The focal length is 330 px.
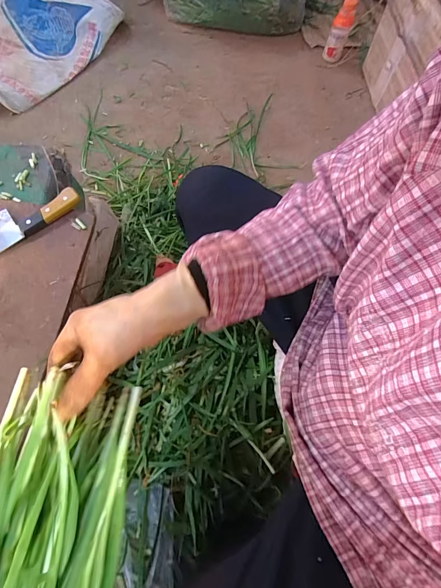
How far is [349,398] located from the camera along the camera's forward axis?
34.2cm

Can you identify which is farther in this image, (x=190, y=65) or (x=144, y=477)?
(x=190, y=65)

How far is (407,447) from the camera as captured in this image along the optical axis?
0.835ft

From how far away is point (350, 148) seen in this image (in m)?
0.330

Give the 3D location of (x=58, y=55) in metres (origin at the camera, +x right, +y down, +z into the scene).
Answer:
(-0.583, -0.864, 1.025)

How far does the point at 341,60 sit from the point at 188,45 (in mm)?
556

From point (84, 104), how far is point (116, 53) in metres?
0.268

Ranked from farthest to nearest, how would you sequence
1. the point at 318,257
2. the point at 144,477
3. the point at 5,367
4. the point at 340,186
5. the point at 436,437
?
the point at 144,477, the point at 5,367, the point at 318,257, the point at 340,186, the point at 436,437

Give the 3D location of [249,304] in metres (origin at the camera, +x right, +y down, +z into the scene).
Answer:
(0.028, 0.006, 0.357)

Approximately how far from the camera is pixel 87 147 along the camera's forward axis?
96.3cm

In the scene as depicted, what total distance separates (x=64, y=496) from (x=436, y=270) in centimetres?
30.9

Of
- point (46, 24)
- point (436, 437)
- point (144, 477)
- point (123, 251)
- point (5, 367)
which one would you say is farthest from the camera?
point (46, 24)

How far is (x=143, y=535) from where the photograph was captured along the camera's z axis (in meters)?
0.490

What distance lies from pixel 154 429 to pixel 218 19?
1303 mm

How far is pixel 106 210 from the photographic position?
722 millimetres

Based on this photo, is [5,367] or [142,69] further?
[142,69]

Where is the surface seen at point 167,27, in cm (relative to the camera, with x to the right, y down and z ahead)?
(-20.7, -103.7, 112.3)

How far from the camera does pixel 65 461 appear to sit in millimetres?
265

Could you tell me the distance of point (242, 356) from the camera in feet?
1.958

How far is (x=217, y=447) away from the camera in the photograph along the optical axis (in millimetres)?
542

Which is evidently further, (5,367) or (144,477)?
(144,477)

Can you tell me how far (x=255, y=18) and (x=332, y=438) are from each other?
1.297 m

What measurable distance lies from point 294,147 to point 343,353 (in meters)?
0.823
